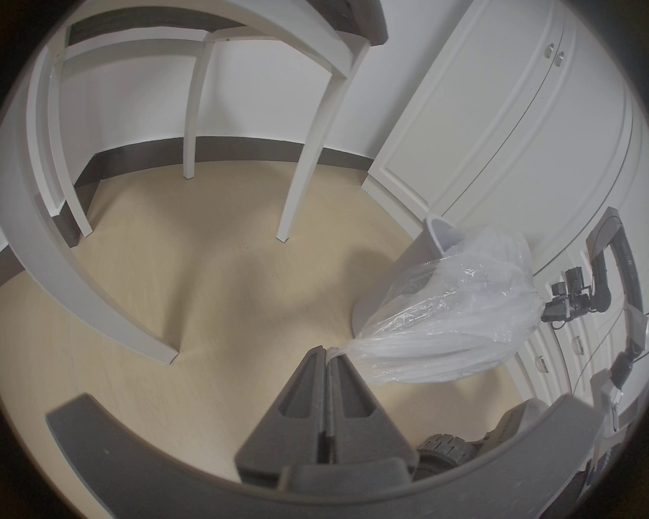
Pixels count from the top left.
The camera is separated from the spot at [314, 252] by 44 cm.
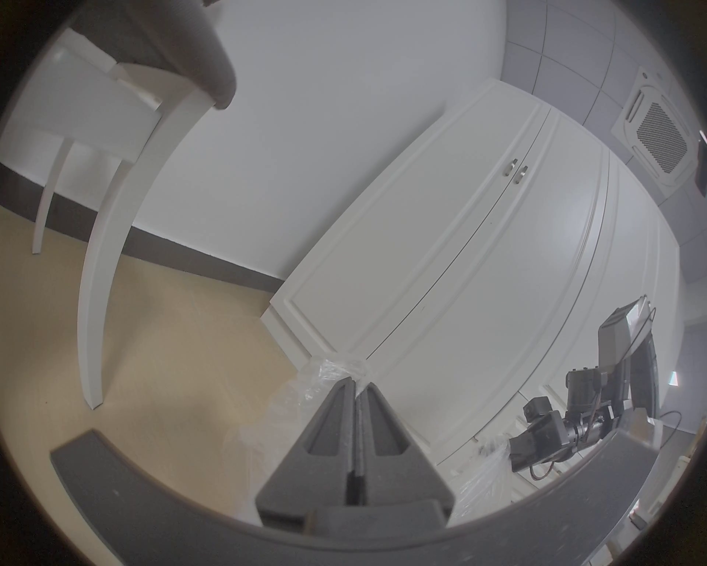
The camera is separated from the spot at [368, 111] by 61 cm.
